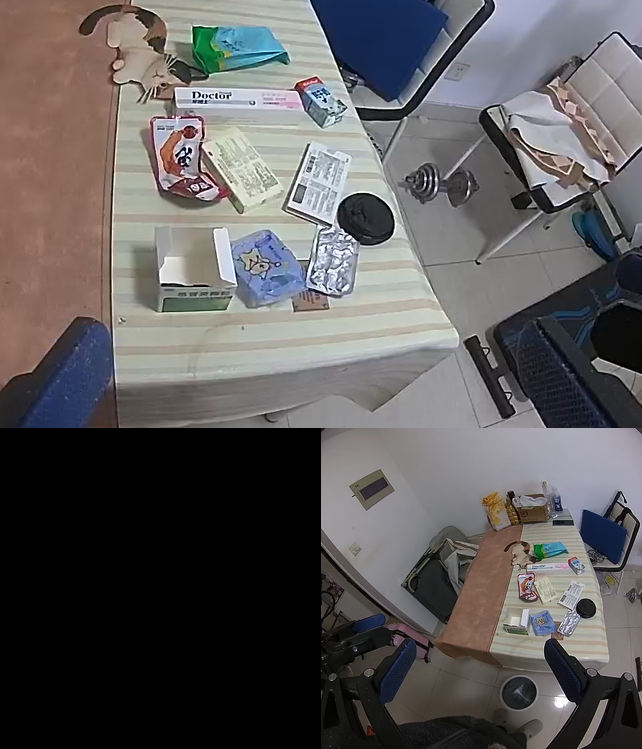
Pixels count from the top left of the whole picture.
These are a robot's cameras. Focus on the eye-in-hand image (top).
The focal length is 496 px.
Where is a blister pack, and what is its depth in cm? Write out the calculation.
Position in the image: (335, 262)
Edge pixels: (310, 257), (357, 265)
Size in the image = √((357 − 310)² + (265 − 257)²) = 48 px
True size ≈ 6.8 cm
Depth = focal length × true size / size in the image = 496 × 6.8 / 48 = 70.3 cm
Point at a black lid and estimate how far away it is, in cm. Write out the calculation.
Position in the image: (366, 218)
Edge pixels: (343, 199), (389, 238)
Size in the image = √((389 − 343)² + (238 − 199)²) = 60 px
True size ≈ 9.1 cm
Depth = focal length × true size / size in the image = 496 × 9.1 / 60 = 75.2 cm
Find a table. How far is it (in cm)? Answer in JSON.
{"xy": [229, 355], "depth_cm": 55.2}
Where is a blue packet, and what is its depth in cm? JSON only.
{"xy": [265, 266], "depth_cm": 61.2}
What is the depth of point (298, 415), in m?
1.211
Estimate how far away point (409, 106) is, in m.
1.448
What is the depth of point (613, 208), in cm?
207.3
